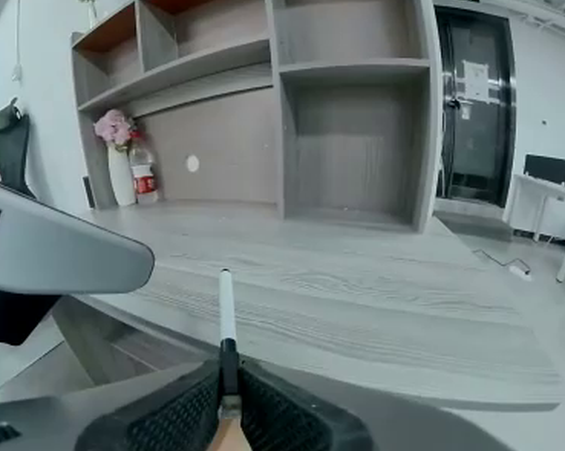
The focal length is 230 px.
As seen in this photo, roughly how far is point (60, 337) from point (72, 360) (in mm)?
103

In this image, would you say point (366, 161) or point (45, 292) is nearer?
point (45, 292)

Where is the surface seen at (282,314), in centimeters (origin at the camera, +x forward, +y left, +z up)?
(19.1, -0.2, -7.6)

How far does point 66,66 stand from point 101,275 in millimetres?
1238

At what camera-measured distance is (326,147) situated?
514mm

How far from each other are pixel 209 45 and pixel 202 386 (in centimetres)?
69.8

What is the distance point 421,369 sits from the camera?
13.5cm

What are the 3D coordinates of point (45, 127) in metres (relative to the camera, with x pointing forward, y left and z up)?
(0.788, 1.207, 0.574)

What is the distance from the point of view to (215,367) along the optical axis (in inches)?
3.53

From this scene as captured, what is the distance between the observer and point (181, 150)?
617 mm

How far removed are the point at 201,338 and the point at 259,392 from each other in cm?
9.3

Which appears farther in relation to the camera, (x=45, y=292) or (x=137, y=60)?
(x=137, y=60)

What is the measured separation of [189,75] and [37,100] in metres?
1.16

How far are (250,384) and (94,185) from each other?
79.1 centimetres

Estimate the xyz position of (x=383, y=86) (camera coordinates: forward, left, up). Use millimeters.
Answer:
(443, -215, 283)

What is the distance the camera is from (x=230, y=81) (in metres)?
0.50

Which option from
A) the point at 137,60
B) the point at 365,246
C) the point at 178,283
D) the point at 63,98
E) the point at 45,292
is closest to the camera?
the point at 45,292

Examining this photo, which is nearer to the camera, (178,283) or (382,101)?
(178,283)

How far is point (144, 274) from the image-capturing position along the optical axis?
0.317 feet

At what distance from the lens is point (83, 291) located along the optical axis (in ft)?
0.22

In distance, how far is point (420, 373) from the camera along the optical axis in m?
0.13

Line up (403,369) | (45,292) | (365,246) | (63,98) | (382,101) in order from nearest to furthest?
(45,292)
(403,369)
(365,246)
(382,101)
(63,98)

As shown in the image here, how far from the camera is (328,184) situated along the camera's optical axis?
0.54m
